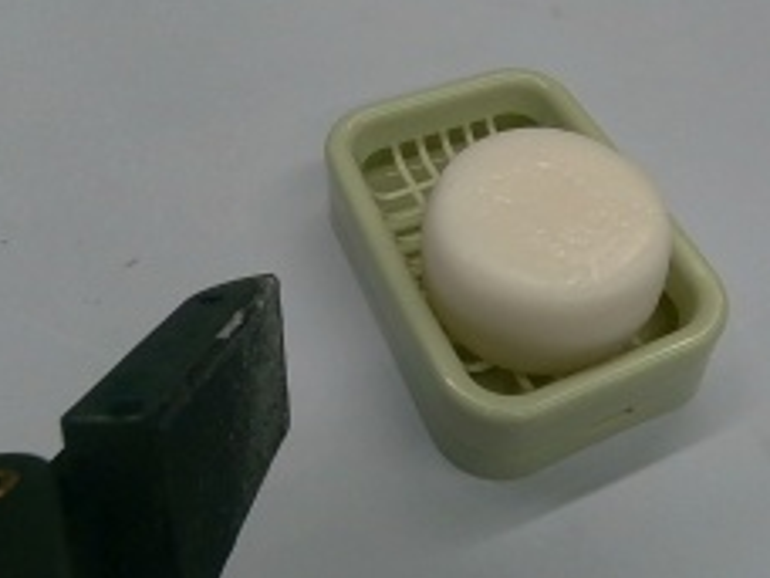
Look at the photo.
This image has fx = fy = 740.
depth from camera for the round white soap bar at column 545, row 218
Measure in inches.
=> Approx. 7.4 in
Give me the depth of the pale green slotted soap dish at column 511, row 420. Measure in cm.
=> Approx. 17.7 cm
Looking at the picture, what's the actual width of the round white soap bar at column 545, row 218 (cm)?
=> Approx. 6.2 cm
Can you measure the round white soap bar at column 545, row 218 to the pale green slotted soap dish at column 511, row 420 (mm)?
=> Approx. 52 mm
